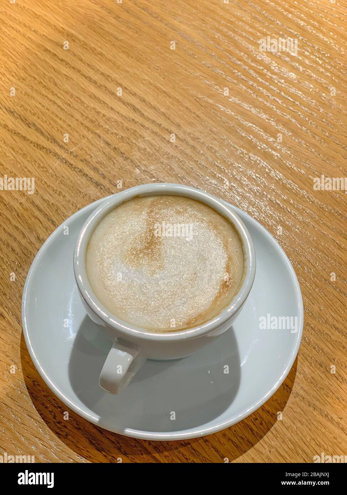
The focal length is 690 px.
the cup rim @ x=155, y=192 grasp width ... 9.5 centimeters.
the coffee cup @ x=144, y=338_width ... 8.6 centimeters.
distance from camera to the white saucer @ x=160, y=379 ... 38.7 centimeters.
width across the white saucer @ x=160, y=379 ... 15.1 centimeters.
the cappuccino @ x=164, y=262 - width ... 8.4 centimeters.
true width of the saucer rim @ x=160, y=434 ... 14.6 centimeters.
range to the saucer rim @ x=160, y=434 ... 36.2 centimeters.
